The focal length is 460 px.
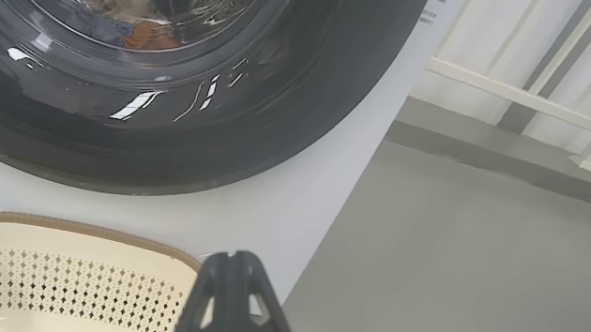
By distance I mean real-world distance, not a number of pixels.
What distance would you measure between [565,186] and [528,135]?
22.9cm

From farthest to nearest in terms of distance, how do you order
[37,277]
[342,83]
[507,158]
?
1. [507,158]
2. [37,277]
3. [342,83]

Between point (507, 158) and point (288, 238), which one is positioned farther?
point (507, 158)

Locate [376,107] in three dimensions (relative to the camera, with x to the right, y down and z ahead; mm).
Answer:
(77, -54, 449)

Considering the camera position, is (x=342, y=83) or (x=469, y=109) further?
(x=469, y=109)

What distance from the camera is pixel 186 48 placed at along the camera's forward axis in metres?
0.401

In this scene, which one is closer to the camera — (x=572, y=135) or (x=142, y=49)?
(x=142, y=49)

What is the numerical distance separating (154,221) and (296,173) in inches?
6.46

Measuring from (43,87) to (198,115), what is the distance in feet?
0.428

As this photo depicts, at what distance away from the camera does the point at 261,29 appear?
0.383 m

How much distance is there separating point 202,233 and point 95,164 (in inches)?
6.22

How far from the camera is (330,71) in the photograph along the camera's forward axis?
37.8cm

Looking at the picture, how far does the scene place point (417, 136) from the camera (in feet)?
4.491

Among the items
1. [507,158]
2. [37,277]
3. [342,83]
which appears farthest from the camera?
[507,158]

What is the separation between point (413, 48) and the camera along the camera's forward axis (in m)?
0.420

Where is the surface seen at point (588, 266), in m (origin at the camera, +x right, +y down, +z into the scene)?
(0.722, 0.253, 1.182)

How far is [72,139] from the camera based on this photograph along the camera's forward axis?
373mm

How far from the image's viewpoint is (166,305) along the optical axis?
1.679ft

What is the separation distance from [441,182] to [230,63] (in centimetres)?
97.5

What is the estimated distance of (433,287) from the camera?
857 millimetres

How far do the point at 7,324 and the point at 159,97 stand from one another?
0.326 meters

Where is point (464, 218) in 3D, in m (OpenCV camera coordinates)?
(0.405, 0.130, 1.137)

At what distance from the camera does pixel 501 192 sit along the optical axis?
1357 millimetres
